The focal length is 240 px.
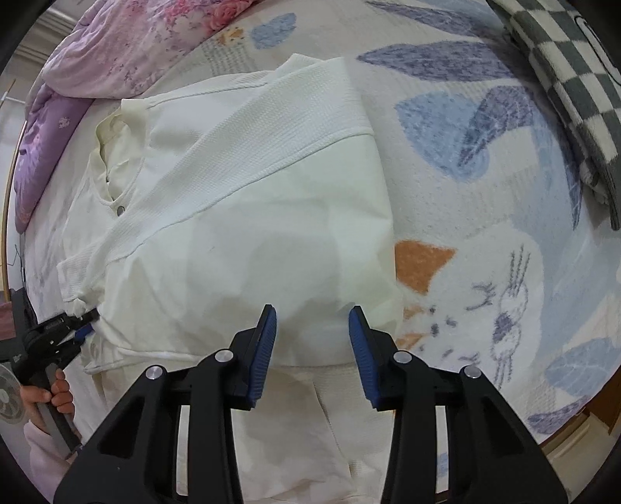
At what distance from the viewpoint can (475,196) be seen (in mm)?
166

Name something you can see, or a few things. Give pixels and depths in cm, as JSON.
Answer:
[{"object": "bed", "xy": [485, 202], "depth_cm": 16.4}, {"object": "white jacket", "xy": [248, 217], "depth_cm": 17.6}]

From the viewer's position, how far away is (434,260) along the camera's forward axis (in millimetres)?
175

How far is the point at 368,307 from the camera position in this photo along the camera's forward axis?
14.9cm

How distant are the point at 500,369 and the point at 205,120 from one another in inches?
15.47

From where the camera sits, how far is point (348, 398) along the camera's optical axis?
19.0cm

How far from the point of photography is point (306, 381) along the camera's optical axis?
0.187 metres

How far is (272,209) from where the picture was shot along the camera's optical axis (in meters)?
0.172

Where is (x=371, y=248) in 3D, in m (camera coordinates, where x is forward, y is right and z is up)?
(0.149, 0.037, 0.009)

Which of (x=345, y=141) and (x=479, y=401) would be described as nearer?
(x=479, y=401)

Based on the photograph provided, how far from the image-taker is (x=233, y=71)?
21.5 centimetres

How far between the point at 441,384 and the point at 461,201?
0.535ft

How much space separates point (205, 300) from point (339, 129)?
0.168 metres

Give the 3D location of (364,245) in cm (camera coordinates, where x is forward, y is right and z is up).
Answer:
(15.0, 3.3, 1.0)

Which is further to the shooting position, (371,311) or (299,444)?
(299,444)

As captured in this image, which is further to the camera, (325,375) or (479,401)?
(325,375)

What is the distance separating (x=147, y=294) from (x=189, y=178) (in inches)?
4.72

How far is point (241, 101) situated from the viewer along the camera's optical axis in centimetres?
20.9
